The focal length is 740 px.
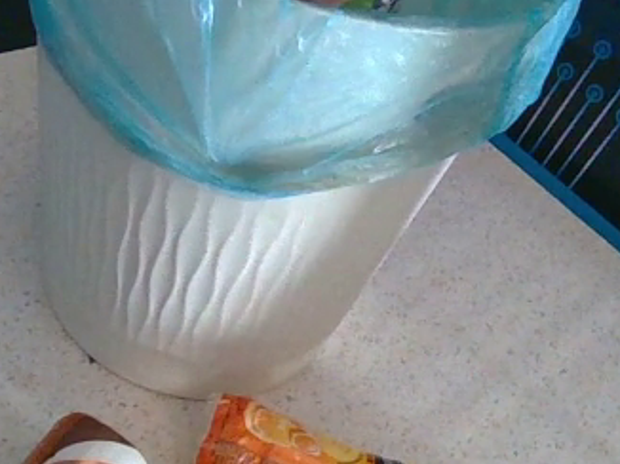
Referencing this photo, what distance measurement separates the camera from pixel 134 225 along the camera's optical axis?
35.8 cm

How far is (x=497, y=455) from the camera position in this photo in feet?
1.716

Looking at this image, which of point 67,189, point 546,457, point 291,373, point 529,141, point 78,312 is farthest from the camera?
point 529,141

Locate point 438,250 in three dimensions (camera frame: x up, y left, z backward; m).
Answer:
(-0.016, -0.110, -0.650)

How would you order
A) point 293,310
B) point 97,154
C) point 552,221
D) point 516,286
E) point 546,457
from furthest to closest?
point 552,221, point 516,286, point 546,457, point 293,310, point 97,154

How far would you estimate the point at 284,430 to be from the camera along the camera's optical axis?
41.5 centimetres

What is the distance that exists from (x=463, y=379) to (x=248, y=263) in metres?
0.264

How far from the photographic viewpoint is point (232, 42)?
265 mm

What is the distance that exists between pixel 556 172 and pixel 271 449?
51.6cm

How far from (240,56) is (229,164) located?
0.171ft

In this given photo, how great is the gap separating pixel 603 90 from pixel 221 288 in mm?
511

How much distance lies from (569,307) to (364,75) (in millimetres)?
444

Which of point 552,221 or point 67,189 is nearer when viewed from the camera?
point 67,189

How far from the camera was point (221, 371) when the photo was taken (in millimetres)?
448

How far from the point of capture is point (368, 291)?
59.1cm

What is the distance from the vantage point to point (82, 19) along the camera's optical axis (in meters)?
0.291

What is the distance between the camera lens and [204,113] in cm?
28.8

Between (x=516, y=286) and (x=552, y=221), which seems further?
(x=552, y=221)

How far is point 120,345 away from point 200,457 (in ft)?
0.288

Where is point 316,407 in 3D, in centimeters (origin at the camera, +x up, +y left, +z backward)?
(-11.9, -0.4, -50.4)

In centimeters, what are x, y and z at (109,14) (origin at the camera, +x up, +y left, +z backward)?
(8.3, 7.7, -27.7)

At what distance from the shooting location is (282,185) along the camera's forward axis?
0.312 meters

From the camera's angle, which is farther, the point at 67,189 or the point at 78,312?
the point at 78,312
